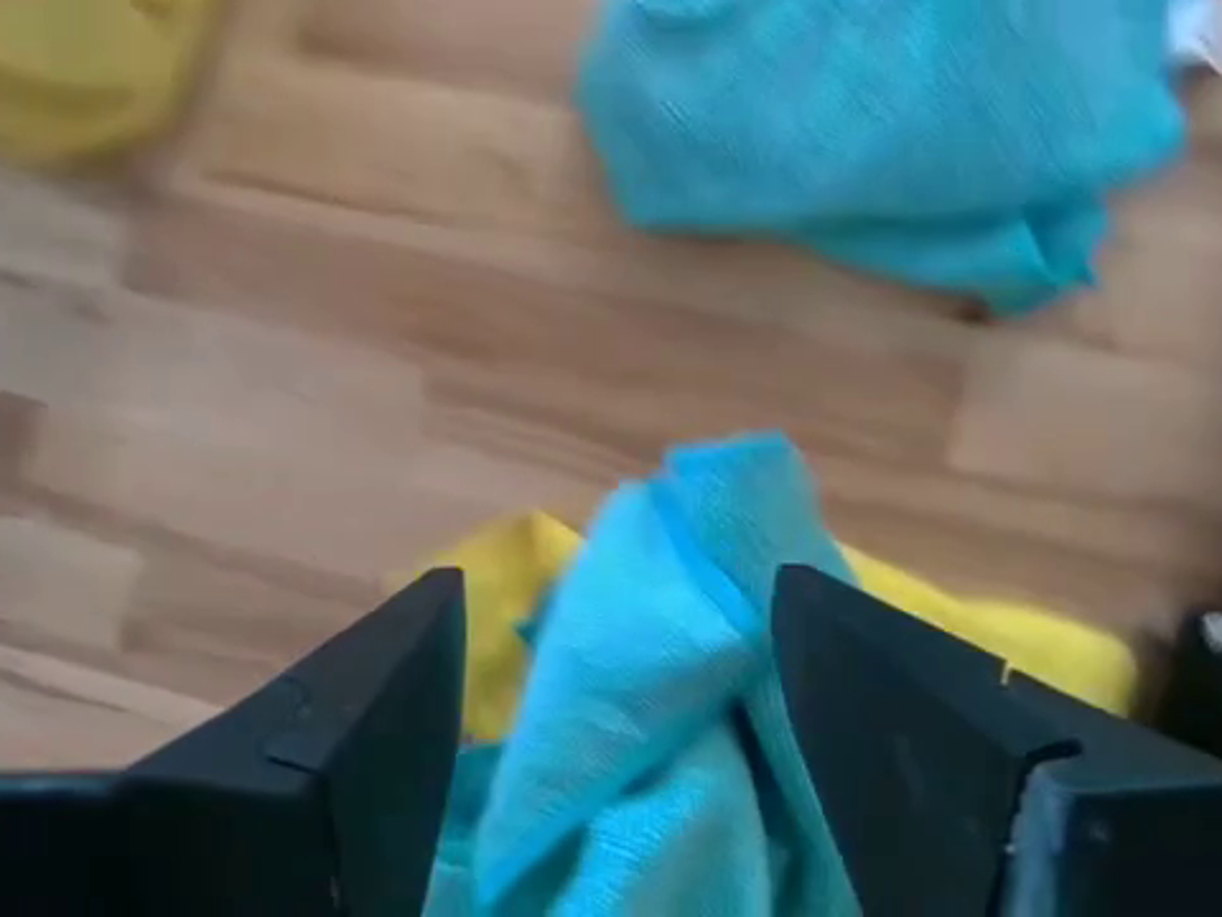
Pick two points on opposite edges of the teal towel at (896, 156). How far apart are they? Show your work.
True size: about 16.6 cm
Opposite edges: (602, 156), (1172, 156)
Size in the image = 1172 - 602 = 570 px
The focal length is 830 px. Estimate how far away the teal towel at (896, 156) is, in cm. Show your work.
Distance from the camera = focal length * true size / size in the image = 830 * 16.6 / 570 = 24.2 cm
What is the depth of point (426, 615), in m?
0.088
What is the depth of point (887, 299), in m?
0.265
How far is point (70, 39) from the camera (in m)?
0.241
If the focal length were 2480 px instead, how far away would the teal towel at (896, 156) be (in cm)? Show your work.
Distance from the camera = focal length * true size / size in the image = 2480 * 16.6 / 570 = 72.2 cm
